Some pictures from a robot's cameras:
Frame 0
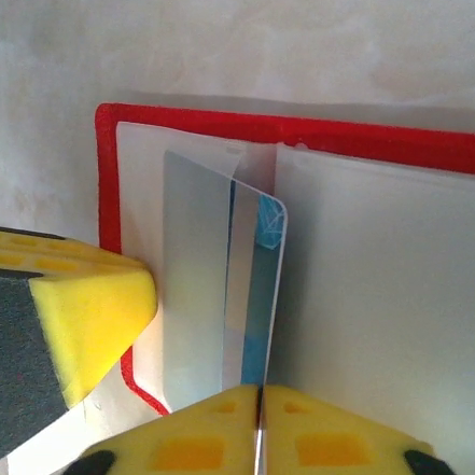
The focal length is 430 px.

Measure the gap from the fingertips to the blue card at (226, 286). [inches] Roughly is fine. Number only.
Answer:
1
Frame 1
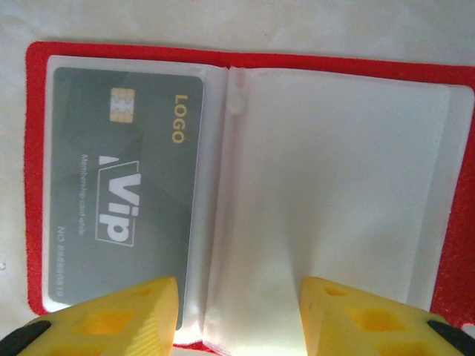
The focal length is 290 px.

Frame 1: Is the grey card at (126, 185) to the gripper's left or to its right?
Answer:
left
